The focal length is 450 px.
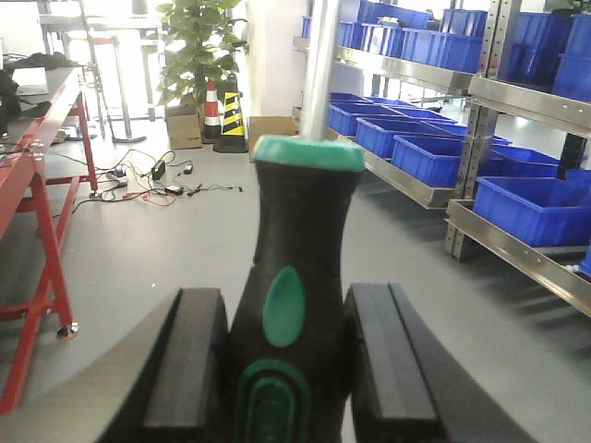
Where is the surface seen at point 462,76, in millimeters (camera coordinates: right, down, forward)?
(707, -510, 1851)

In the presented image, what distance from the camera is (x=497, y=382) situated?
1.545 metres

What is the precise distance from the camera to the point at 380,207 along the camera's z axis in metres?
2.769

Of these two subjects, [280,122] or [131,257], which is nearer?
[131,257]

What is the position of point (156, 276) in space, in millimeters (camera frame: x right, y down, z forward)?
(-588, 335, 2066)

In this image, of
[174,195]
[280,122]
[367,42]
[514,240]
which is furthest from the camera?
[280,122]

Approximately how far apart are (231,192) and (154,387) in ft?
9.437

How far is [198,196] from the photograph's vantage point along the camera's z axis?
112.84 inches

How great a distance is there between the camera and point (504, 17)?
5.729ft

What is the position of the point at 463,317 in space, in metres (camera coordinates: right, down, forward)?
(0.708, 0.461, 1.845)

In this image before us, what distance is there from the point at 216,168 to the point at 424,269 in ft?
5.699

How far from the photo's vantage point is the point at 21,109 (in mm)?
1638

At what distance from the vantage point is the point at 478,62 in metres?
1.990

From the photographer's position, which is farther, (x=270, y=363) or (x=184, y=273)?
(x=184, y=273)

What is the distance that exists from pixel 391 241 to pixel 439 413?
2.393 meters

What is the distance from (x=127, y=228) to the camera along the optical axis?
97.79 inches

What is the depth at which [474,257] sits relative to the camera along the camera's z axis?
2257 mm

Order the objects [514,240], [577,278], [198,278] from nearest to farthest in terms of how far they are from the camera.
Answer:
[577,278] < [514,240] < [198,278]

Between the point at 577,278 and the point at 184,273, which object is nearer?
the point at 577,278

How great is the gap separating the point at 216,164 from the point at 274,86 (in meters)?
0.789

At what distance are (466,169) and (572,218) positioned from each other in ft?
1.583

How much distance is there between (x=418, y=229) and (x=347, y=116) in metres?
0.825

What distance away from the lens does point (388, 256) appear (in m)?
2.261
